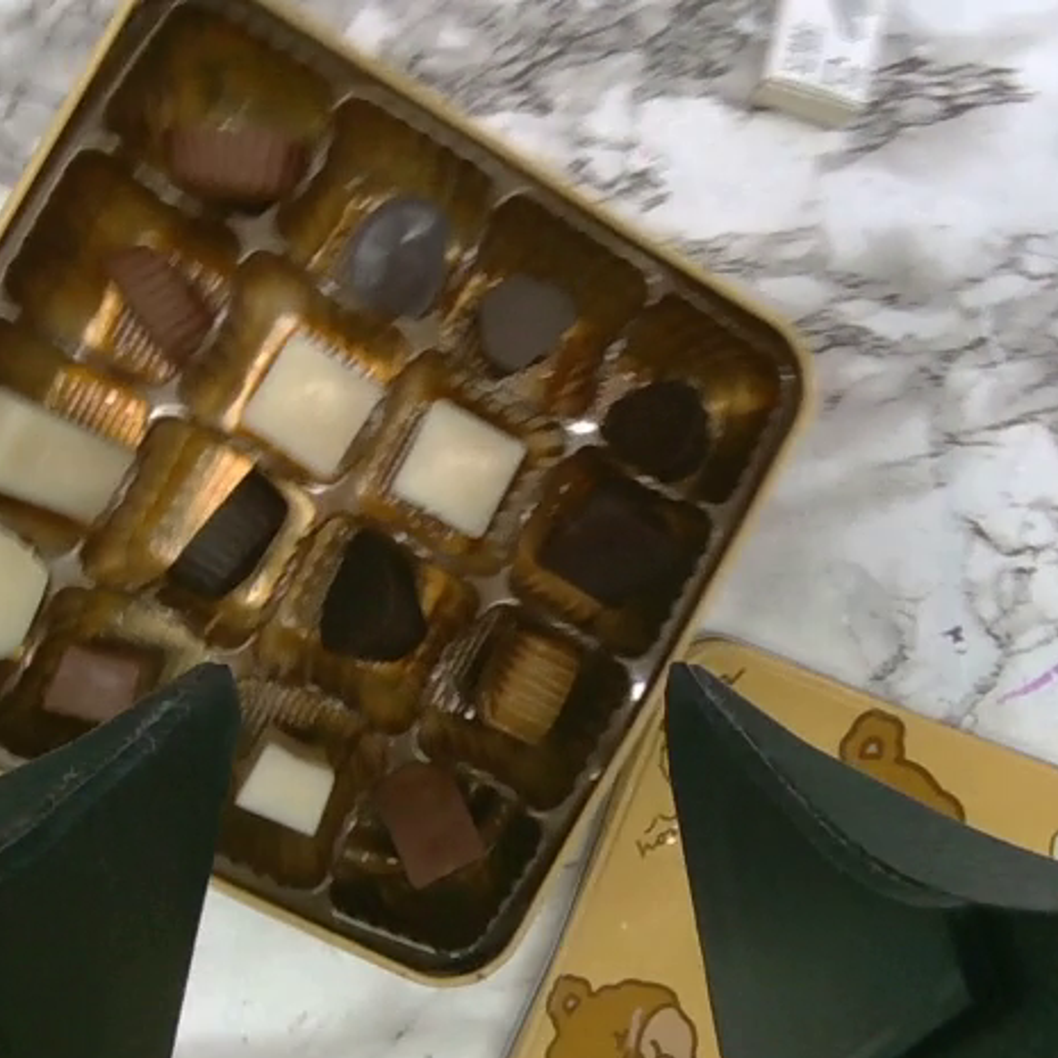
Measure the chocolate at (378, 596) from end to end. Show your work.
Real size ≈ 3.0 cm
Edge pixels: (365, 658), (391, 543)
Size in the image = √((391 - 365)² + (658 - 543)²) = 118 px
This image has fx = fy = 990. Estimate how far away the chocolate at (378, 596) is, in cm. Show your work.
Depth = focal length · real size / size in the image = 990 · 3.0 / 118 = 25.2 cm
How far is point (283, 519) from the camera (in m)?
0.249
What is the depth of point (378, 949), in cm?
23.3
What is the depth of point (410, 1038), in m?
0.292
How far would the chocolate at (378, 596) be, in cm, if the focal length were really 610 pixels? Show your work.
Depth = focal length · real size / size in the image = 610 · 3.0 / 118 = 15.5 cm
